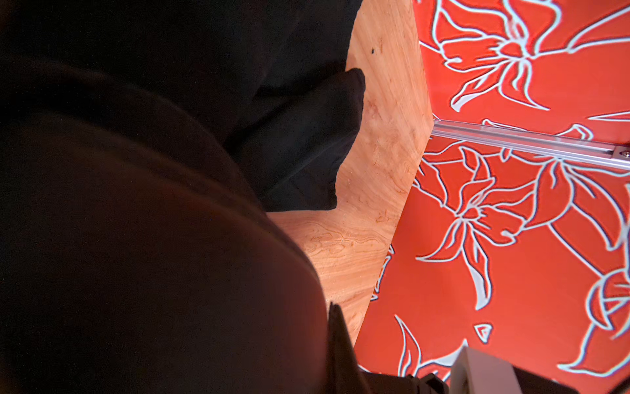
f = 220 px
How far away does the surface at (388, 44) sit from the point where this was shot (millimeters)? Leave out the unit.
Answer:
289
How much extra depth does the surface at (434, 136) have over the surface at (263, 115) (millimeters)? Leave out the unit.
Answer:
512
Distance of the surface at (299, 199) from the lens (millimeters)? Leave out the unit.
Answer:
232
